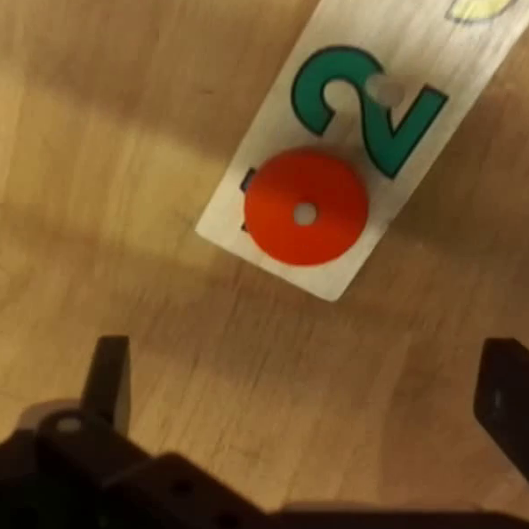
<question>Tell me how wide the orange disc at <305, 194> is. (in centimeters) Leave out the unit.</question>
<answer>3.7</answer>
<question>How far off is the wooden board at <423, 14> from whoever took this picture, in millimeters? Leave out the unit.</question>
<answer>189</answer>
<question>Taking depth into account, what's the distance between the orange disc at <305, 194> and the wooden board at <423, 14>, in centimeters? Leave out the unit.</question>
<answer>6.1</answer>
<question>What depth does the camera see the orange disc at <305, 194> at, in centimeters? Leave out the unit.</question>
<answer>19.4</answer>
